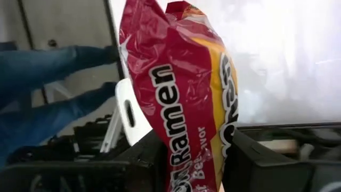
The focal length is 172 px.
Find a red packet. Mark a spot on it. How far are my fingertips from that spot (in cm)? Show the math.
Where the fingertips would meet: at (187, 126), depth ≈ 10.9 cm
Red packet: at (184, 102), depth ≈ 6.3 cm
Forward = object depth - fingertip depth = 6.3 - 10.9 = -4.6 cm
Right of the fingertips ≈ -0.6 cm
Down from the fingertips ≈ -1.7 cm
Straight-line distance = sqrt(forward^2 + right^2 + down^2) = sqrt((-4.6)^2 + (-0.6)^2 + (-1.7)^2) = 4.9 cm
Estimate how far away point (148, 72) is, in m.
0.060
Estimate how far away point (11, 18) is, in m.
1.733
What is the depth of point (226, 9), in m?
0.304
